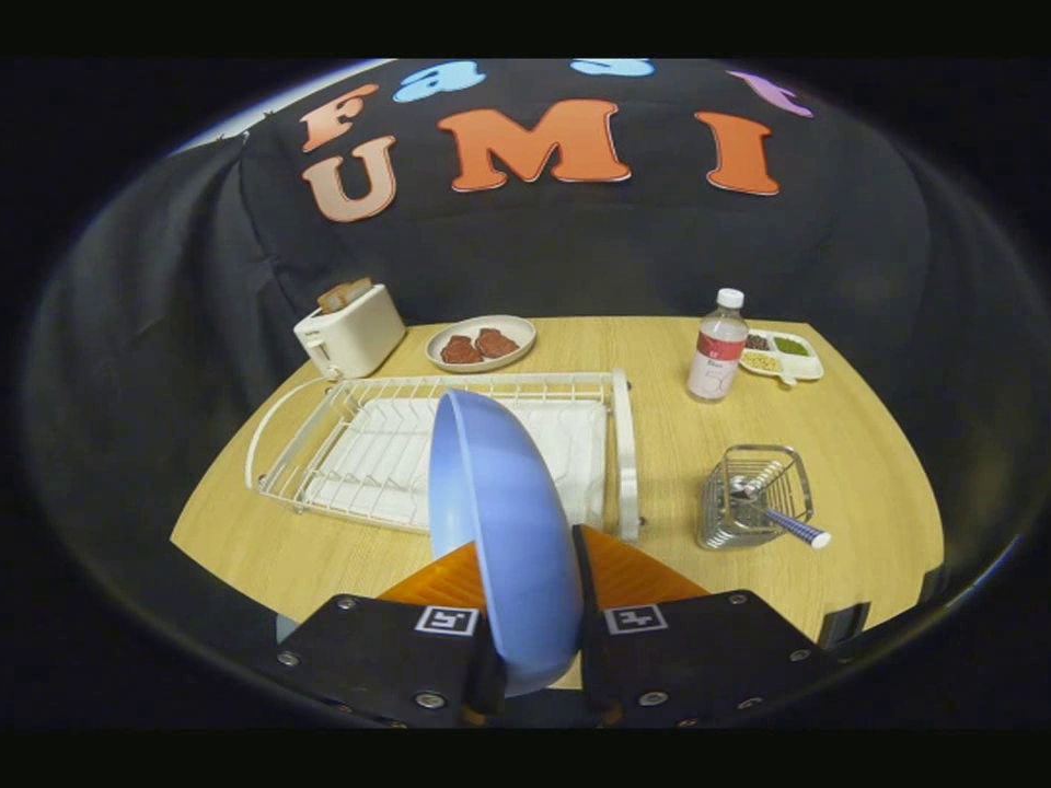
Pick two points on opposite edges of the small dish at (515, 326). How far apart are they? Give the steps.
Actual size ≈ 19.5 cm
Edges: (425, 351), (535, 337)
Apparent size = √((535 - 425)² + (351 - 337)²) = 111 px
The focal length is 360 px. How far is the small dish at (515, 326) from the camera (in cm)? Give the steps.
Depth = focal length · actual size / apparent size = 360 · 19.5 / 111 = 63.2 cm
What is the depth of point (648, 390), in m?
0.486
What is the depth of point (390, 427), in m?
0.466
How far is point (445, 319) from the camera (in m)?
0.744
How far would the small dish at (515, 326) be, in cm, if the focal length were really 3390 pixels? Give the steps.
Depth = focal length · actual size / apparent size = 3390 · 19.5 / 111 = 595.5 cm
